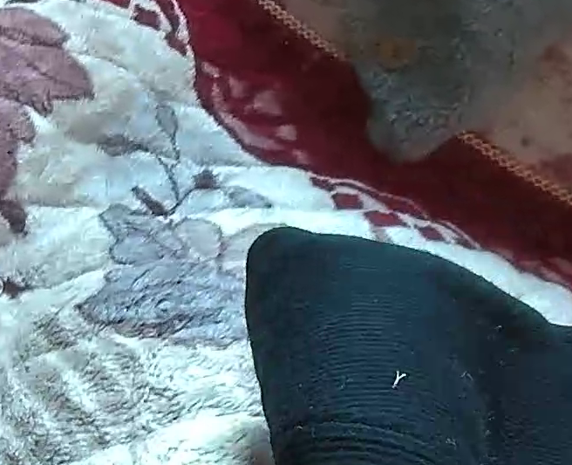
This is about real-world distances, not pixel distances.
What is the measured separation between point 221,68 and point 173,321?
247mm

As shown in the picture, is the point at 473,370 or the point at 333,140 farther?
the point at 333,140

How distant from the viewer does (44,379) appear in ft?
0.645

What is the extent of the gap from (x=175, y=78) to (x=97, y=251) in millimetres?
158

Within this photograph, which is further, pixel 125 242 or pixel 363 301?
pixel 125 242

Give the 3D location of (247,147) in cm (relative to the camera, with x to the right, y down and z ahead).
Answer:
(-2.9, -6.2, 39.0)

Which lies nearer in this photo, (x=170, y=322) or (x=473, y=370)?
(x=473, y=370)

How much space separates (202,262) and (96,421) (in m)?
0.112

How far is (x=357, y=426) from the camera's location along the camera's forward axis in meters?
0.096

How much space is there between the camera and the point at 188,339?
223 millimetres

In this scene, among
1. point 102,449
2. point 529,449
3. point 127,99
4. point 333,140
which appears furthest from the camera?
point 333,140

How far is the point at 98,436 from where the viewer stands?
0.581ft

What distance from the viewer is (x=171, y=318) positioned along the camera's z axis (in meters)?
0.233

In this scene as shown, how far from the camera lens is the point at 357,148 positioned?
42.1 centimetres

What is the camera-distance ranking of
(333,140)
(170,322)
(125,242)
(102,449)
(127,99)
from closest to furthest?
1. (102,449)
2. (170,322)
3. (125,242)
4. (127,99)
5. (333,140)

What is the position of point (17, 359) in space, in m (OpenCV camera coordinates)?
(-0.117, 0.045, 0.205)

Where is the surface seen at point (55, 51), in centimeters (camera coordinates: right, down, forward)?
(-14.3, -11.6, 29.6)

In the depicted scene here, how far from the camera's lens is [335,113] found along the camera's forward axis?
1.409 feet

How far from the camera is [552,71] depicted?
40.8 cm

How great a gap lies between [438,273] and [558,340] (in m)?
0.042

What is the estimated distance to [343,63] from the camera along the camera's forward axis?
43.3cm

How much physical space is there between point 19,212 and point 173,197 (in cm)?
10.0

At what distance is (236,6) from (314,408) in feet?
1.372
